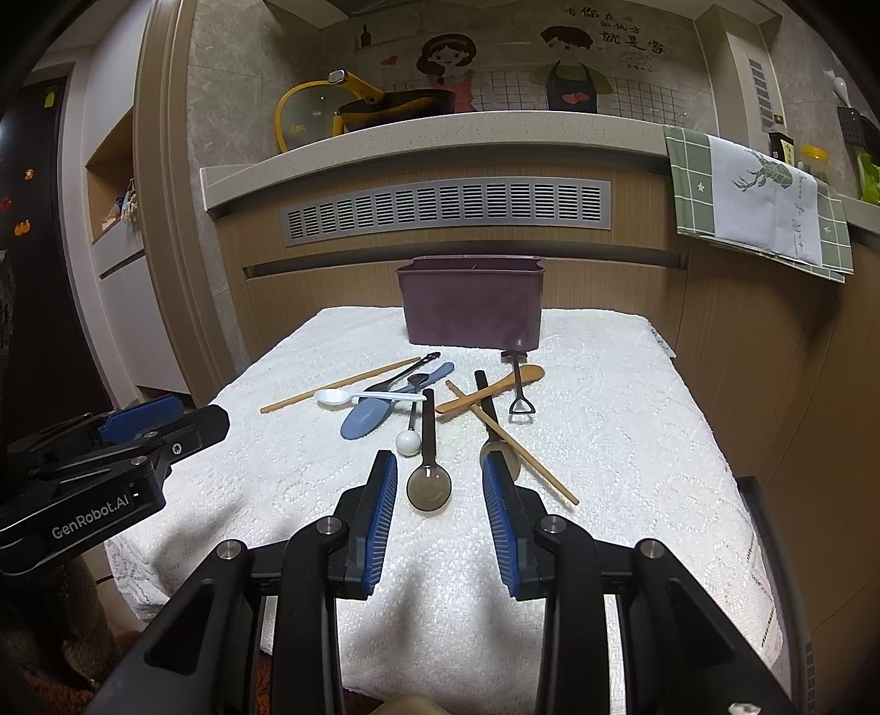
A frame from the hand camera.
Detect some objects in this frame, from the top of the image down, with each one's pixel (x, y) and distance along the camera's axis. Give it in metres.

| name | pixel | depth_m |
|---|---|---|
| black frying pan | [395, 106] | 0.586 |
| purple plastic bin | [481, 301] | 0.411 |
| wooden spatula | [529, 373] | 0.368 |
| white plastic spoon | [331, 396] | 0.357 |
| blue spatula | [369, 413] | 0.317 |
| white ball | [408, 443] | 0.281 |

